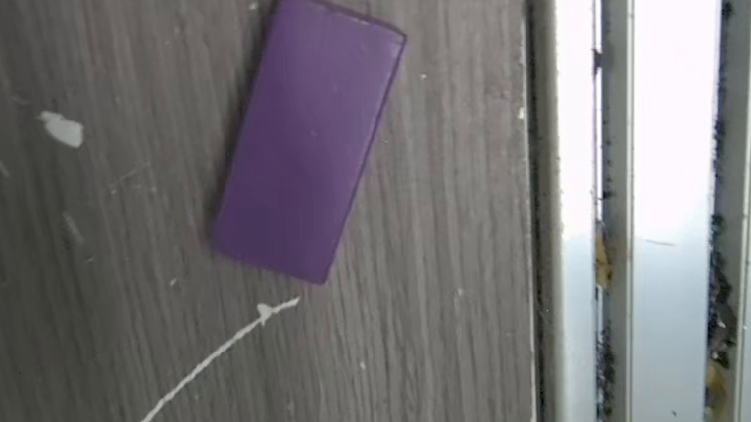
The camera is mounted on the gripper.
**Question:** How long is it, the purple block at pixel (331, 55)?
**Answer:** around 60 millimeters

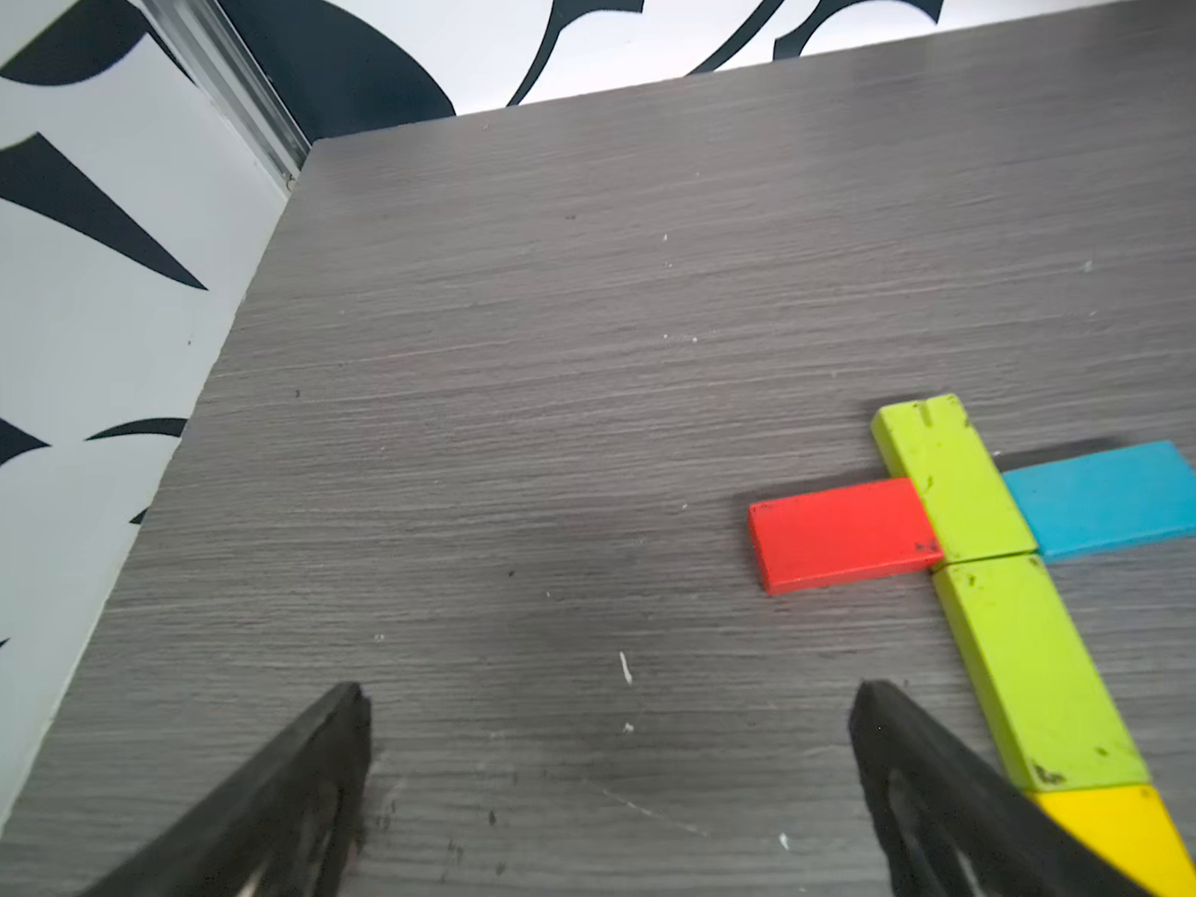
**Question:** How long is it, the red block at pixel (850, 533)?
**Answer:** around 63 millimeters

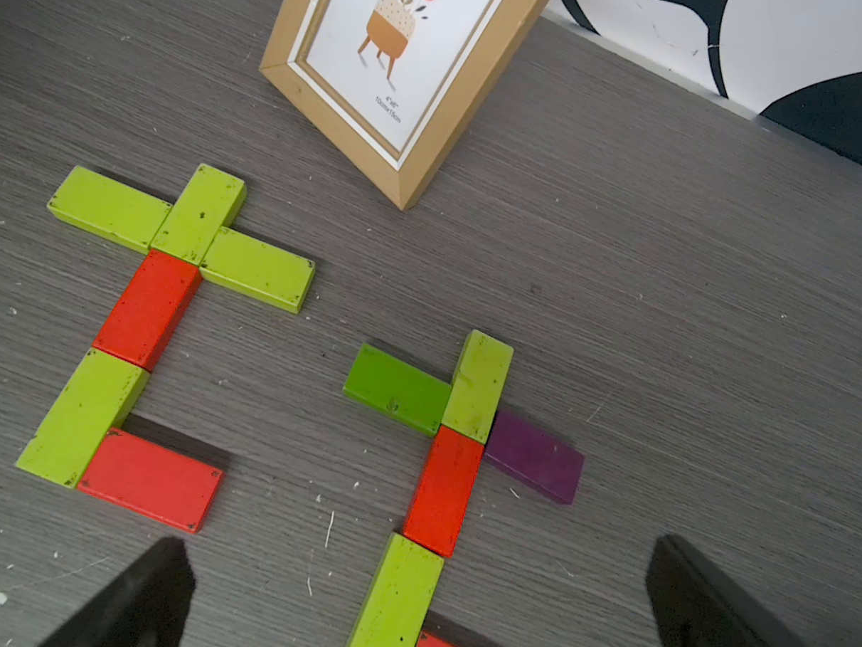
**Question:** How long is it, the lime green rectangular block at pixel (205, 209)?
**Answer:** around 57 millimeters

